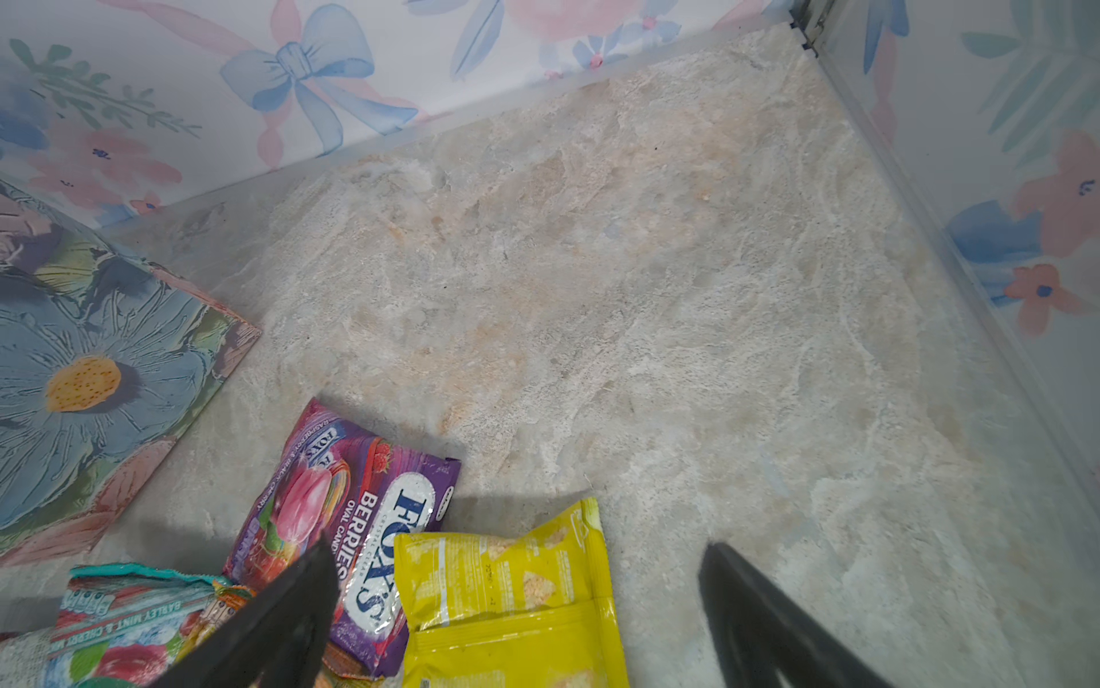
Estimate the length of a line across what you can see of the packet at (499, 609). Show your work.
Real size ≈ 12.6 cm
Edges: (409, 624), (612, 592)
Apparent size = √((612 - 409)² + (624 - 592)²) = 206 px
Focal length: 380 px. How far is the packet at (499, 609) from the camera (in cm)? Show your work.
Depth = focal length · real size / apparent size = 380 · 12.6 / 206 = 23.2 cm
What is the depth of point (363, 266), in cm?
37.2
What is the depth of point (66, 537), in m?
0.301
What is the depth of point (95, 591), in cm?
27.7
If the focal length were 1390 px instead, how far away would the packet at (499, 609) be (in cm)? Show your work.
Depth = focal length · real size / apparent size = 1390 · 12.6 / 206 = 85.0 cm
